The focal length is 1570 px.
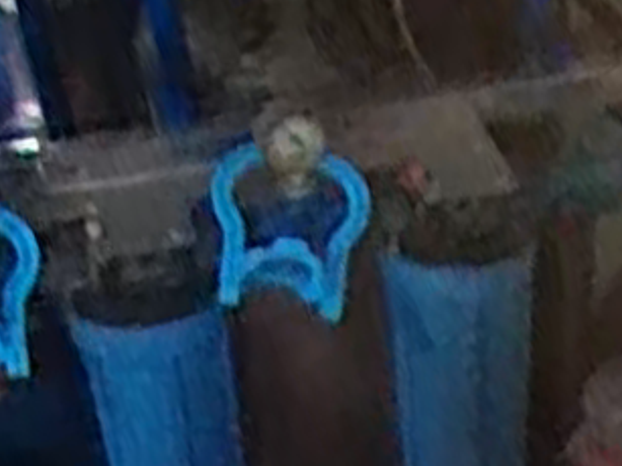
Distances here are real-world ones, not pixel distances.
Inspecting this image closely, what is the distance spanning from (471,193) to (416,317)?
126mm

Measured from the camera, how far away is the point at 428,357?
4.597 feet

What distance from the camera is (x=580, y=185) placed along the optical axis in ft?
4.512

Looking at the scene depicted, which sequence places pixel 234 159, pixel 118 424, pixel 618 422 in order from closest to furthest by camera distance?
pixel 234 159
pixel 118 424
pixel 618 422

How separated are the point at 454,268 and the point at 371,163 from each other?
0.123m

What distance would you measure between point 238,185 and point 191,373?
0.617 ft

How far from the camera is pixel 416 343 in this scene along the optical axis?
4.518ft

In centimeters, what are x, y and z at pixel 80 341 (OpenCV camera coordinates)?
(-18.5, 8.7, 128.3)

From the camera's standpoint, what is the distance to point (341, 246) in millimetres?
1260

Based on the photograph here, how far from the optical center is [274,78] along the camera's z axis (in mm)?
1814

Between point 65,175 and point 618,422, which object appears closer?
point 65,175

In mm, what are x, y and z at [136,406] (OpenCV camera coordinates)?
(-151, 151, 1378)

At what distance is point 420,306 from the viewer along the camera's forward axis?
1.336m

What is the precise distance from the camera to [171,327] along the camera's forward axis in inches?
48.24

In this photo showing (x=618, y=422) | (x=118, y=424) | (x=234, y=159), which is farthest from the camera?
(x=618, y=422)

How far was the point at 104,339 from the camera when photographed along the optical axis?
4.173ft

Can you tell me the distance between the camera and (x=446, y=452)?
152.1 centimetres

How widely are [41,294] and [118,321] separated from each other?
0.202 feet

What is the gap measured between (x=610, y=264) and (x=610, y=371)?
0.125 m

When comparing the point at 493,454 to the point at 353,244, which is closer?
the point at 353,244

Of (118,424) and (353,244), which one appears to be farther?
(118,424)

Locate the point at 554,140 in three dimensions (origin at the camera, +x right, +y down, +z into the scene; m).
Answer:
(0.217, -0.083, 1.395)

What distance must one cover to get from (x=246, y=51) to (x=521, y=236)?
576mm
